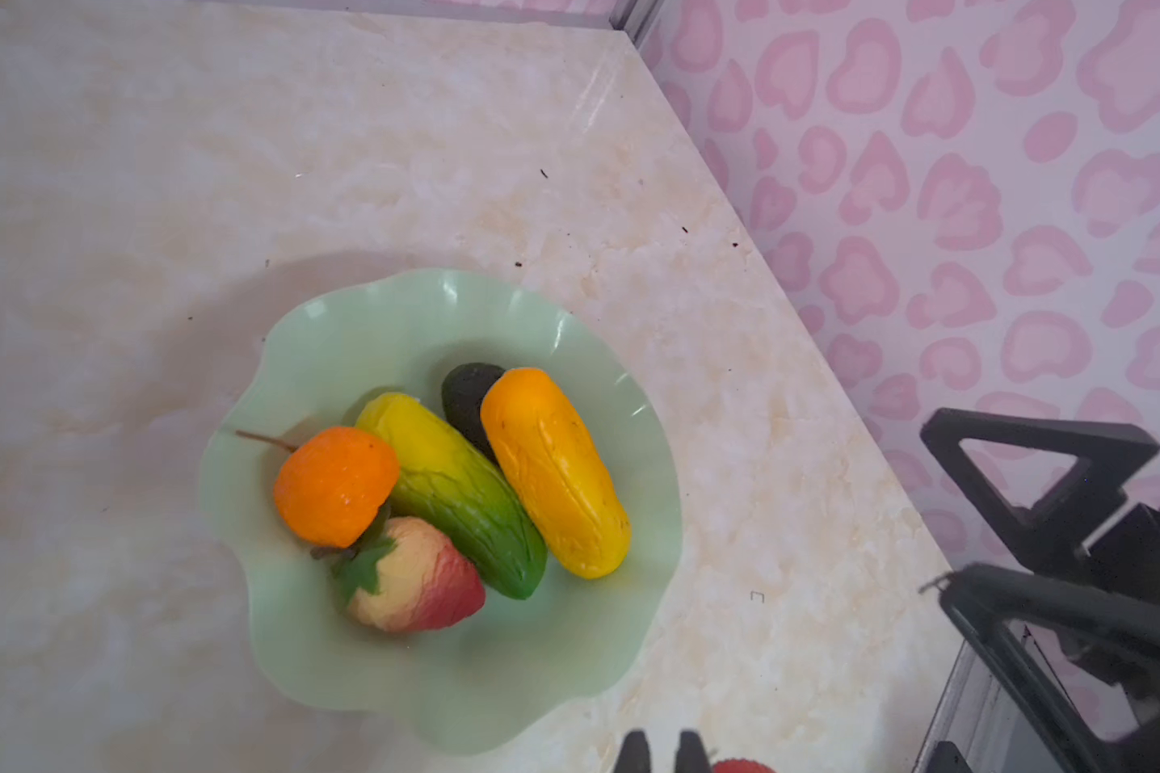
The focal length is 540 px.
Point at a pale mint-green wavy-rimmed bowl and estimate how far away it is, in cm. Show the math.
Pixel: (471, 680)
Edge pixels: (365, 284), (524, 727)
Span in the image = sqrt((524 - 365)**2 + (727 - 284)**2) = 471 px
Actual span ~ 21.3 cm
Distance from the camera = focal length * actual span / span in the image = 540 * 21.3 / 471 = 24.4 cm
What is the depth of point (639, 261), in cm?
47.9
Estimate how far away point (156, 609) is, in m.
0.234
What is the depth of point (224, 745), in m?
0.231
